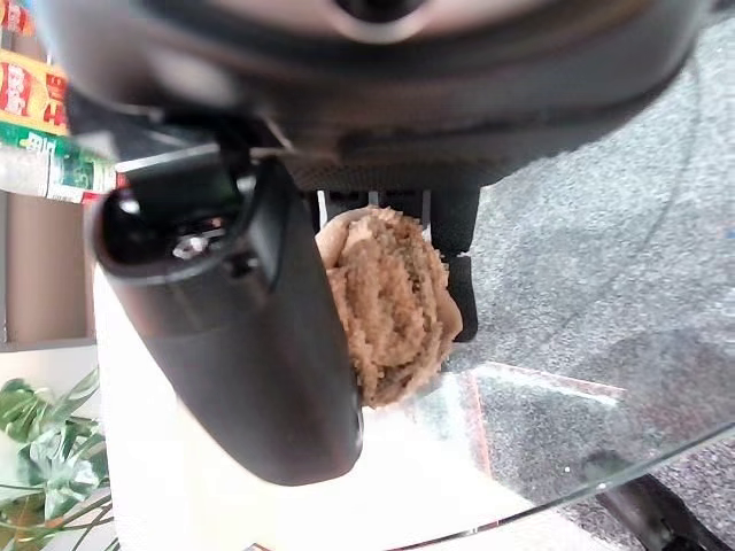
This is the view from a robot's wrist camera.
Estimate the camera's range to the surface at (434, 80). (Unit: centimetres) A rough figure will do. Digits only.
5
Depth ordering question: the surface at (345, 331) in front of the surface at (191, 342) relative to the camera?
no
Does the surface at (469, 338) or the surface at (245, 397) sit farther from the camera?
surface at (469, 338)
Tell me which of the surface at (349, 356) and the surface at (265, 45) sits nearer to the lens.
surface at (265, 45)
